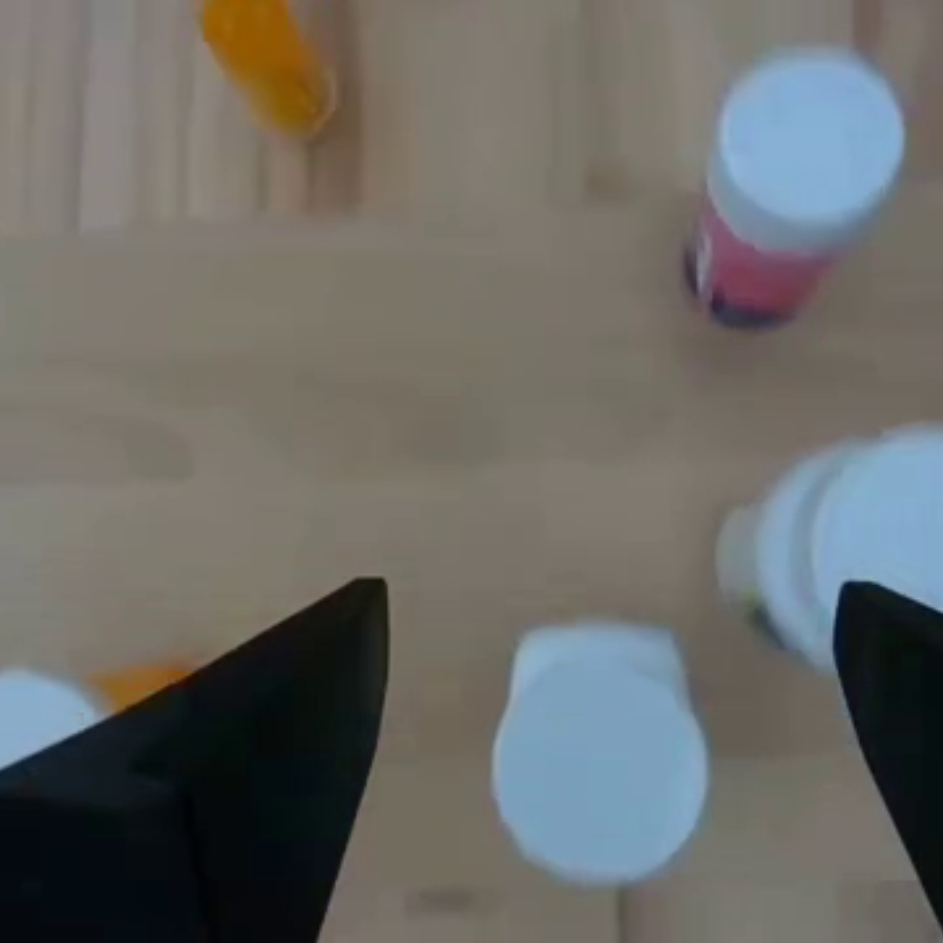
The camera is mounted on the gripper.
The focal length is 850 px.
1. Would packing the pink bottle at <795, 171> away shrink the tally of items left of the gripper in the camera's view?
No.
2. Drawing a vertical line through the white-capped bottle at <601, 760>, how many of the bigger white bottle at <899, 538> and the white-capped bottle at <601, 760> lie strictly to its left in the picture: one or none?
None.
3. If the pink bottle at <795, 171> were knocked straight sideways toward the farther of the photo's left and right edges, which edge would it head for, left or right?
Left.
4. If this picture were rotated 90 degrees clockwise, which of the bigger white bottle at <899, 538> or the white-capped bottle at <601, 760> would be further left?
The white-capped bottle.
